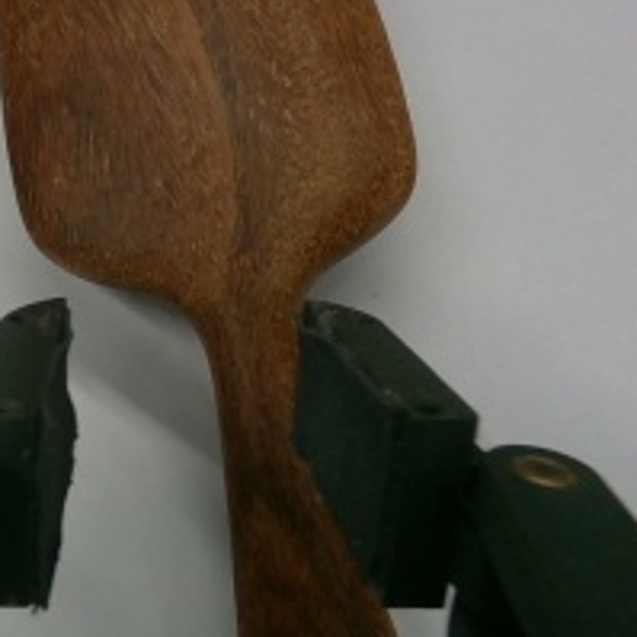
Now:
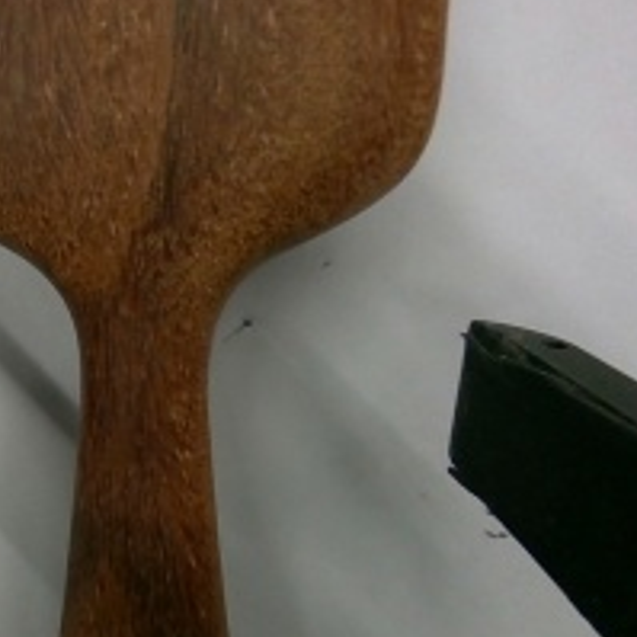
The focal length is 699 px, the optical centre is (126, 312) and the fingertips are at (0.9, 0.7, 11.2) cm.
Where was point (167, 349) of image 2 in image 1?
[269, 334]
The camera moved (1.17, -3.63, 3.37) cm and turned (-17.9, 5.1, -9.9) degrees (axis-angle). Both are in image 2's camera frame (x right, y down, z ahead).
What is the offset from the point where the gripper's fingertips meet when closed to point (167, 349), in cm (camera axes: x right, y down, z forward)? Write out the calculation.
In image 1: (269, 334)
Lens distortion: small
Corrected for the turn = (269, 334) rotated by (17.9, -5.1, 9.9) degrees = (222, 132)
Disparity in y = 132 - 349 = -217 px
Pixels from centre = 132 - 312 = -180 px
Depth = (focal length * move down - pixels from centre * move ahead) / disparity = (699 * (-3.63) - (-180) * 3.37) / (-217) = (-2537.37 - (-606.6)) / (-217) = -1930.77 / (-217) = 8.9 cm
Right of the camera = (x - centre x) * depth / focal length = (167 - 126) * 8.9 / 699 = 0.5 cm
Down from the camera = (y - centre y) * depth / focal length = (349 - 312) * 8.9 / 699 = 0.5 cm
From the fingertips = (right, down, depth) - fingertips = (0.5, 0.5, 8.9) - (0.9, 0.7, 11.2) = (-0.4, -0.2, -2.3) cm
Between the fingers? yes
